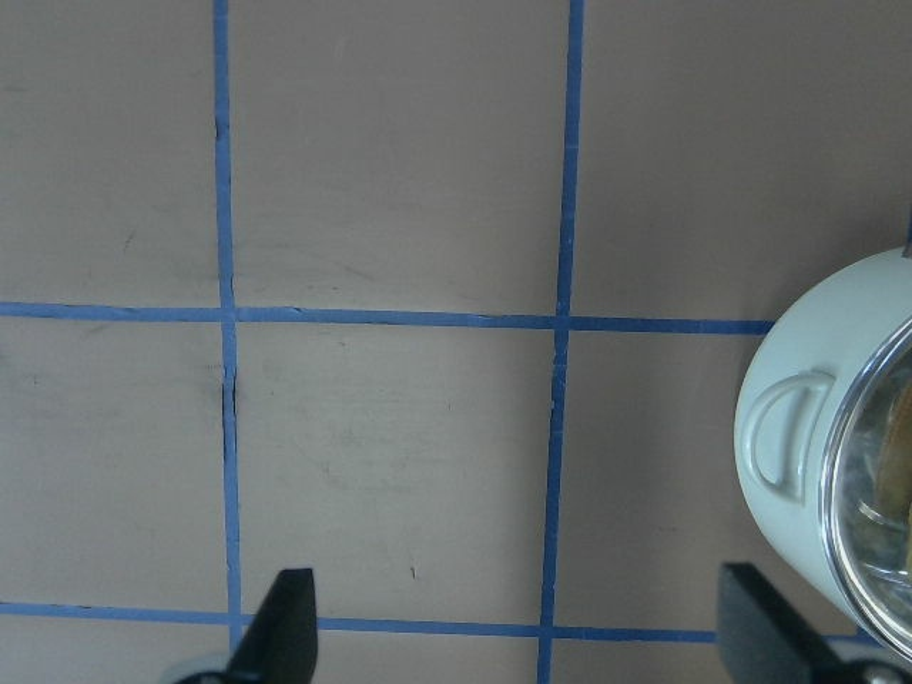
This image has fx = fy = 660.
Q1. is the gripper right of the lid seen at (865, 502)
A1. No

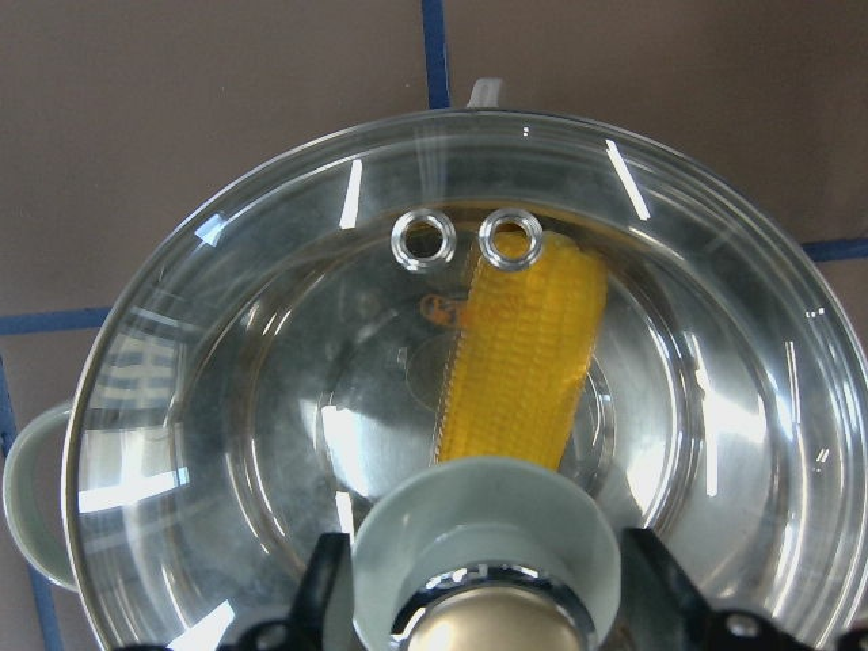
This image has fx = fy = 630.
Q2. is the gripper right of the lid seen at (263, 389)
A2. Yes

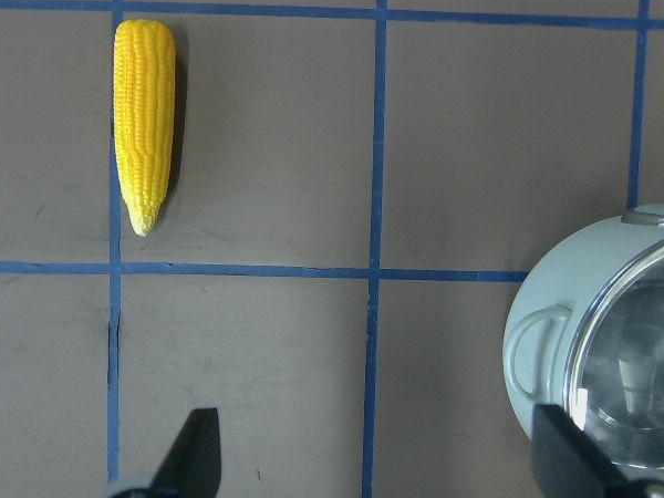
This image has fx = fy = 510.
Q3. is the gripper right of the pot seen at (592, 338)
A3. No

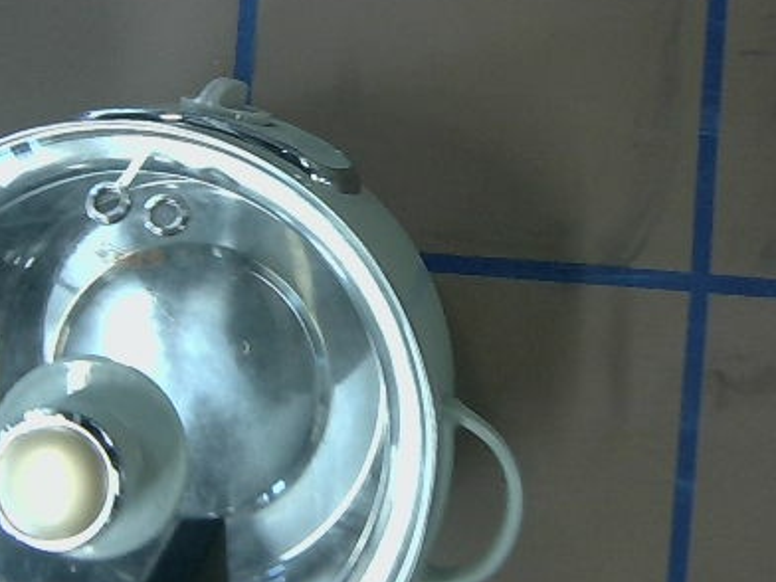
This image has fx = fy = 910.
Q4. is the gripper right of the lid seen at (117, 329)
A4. Yes

